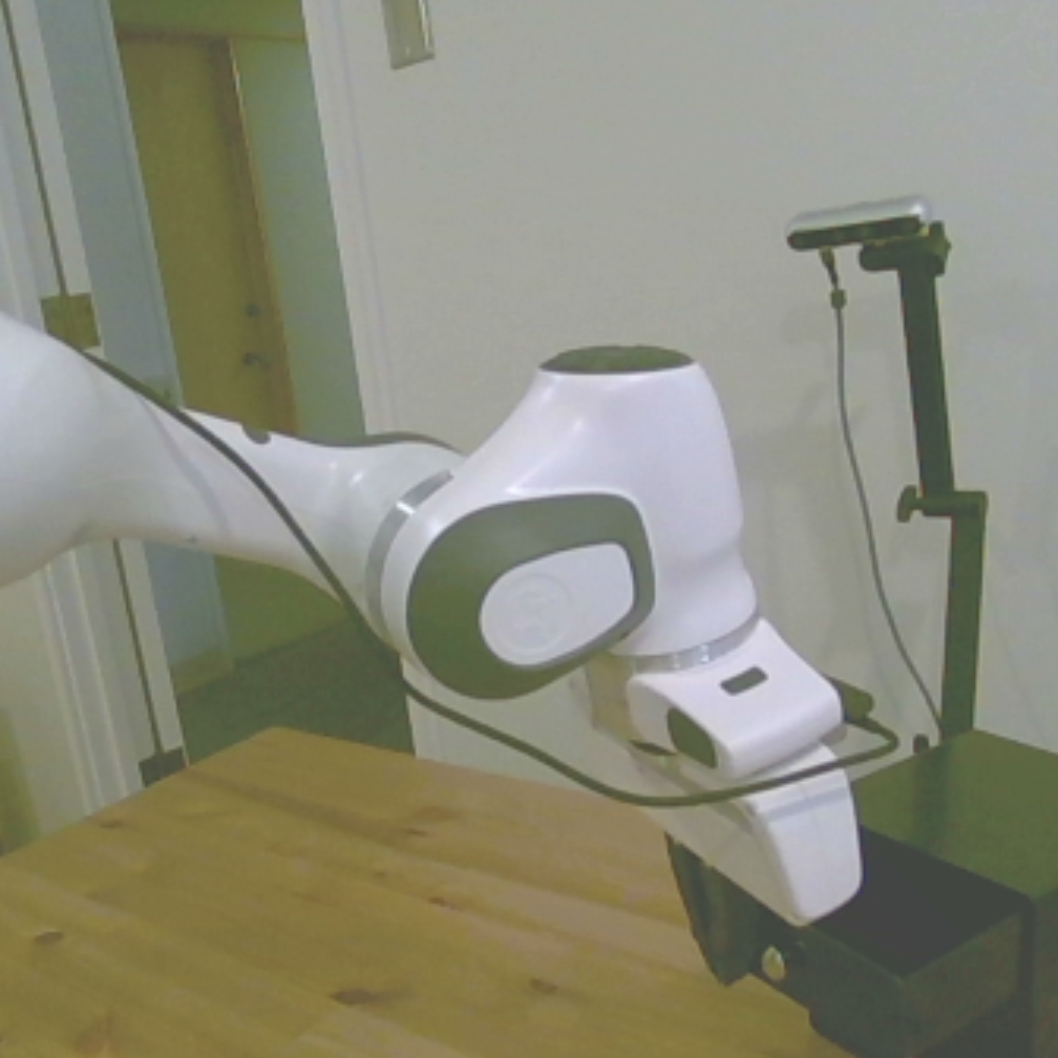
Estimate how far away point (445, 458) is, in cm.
57.0
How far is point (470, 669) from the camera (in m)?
0.51
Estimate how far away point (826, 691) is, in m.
0.55
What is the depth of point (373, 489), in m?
0.57
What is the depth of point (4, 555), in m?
0.43
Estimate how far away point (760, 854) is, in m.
0.56
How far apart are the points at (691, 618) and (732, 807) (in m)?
0.09
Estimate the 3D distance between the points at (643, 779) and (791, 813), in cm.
12.1
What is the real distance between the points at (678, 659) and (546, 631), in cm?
8.0
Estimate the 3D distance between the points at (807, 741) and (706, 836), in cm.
9.0
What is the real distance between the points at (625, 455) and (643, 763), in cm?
18.9
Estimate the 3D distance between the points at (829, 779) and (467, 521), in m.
0.20
